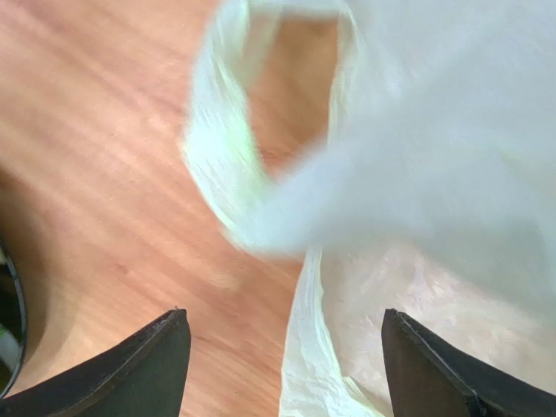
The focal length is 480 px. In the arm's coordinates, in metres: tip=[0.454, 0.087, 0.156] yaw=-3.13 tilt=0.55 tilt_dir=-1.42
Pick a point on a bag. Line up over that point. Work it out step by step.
Bag: pixel (543, 154)
Going straight down, the gripper lands at: (306, 218)
Gap right in the image ≈ 0.123 m
Gap up in the image ≈ 0.037 m
Image right, in the arm's axes = (cos(yaw), sin(yaw)) = (cos(-3.13), sin(-3.13)) = (-1.000, -0.012)
Image up, in the arm's axes = (-sin(yaw), cos(yaw)) = (0.012, -1.000)
Move = gap right × image right + gap up × image up = 0.123 × (-1.000, -0.012) + 0.037 × (0.012, -1.000) = (-0.123, -0.038) m
New position = tip + move = (0.454, 0.087) + (-0.123, -0.038) = (0.331, 0.049) m
Length of the move = √((-0.123)² + (-0.038)²) = 0.129 m
Lined up before moving (within 0.02 m)? 0.129 ≥ 0.02, so no
